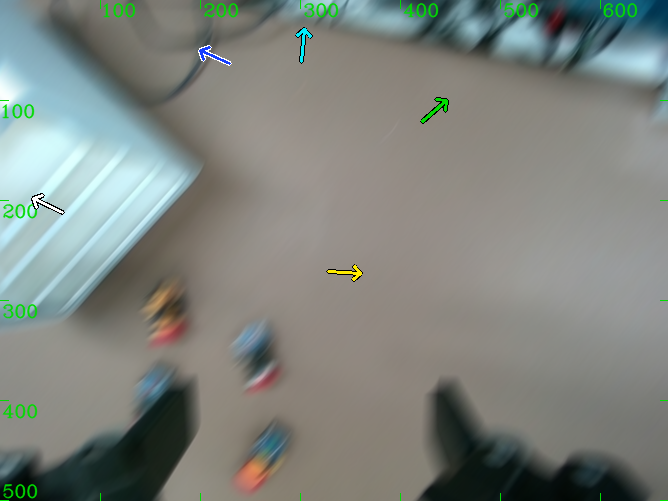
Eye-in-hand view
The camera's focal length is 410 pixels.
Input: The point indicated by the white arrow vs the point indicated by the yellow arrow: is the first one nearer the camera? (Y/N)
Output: Y.
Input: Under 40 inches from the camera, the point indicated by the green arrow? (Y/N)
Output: Y.
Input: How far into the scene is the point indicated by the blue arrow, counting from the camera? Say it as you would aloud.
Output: Twenty-three inches.
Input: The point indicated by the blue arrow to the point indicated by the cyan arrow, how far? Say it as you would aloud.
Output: Six inches.
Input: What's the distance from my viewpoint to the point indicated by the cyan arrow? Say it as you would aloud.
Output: Twenty-two inches.
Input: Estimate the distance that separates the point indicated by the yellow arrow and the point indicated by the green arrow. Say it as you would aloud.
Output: Ten inches.
